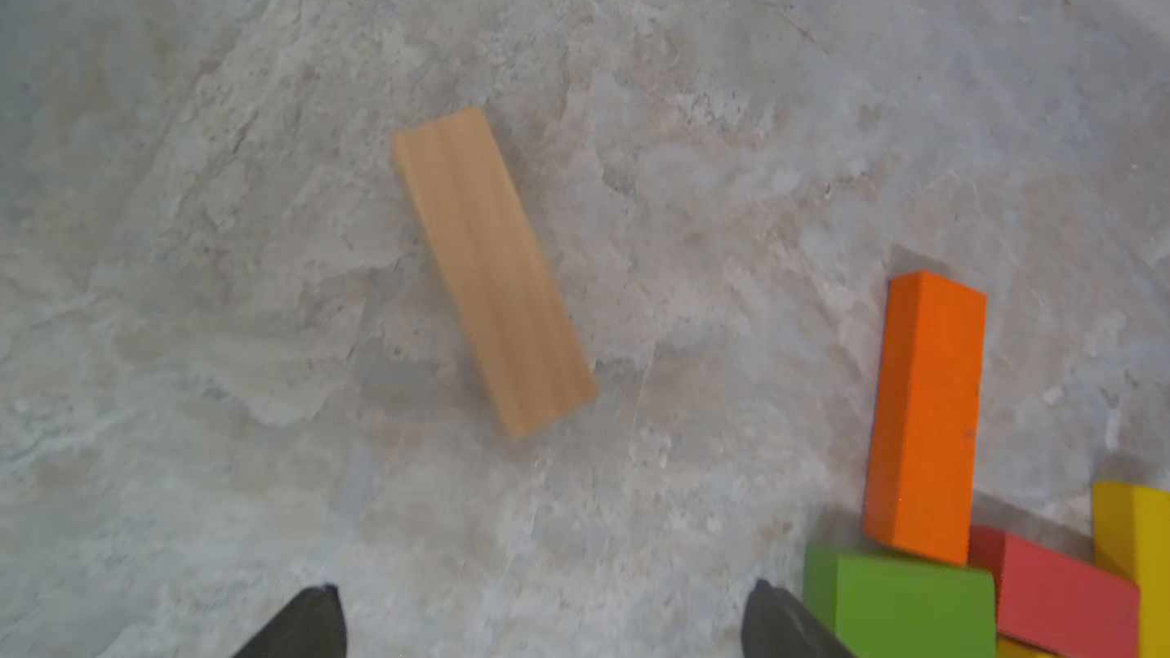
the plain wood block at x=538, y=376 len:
9cm
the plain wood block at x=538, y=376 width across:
3cm
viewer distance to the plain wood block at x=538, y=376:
15cm
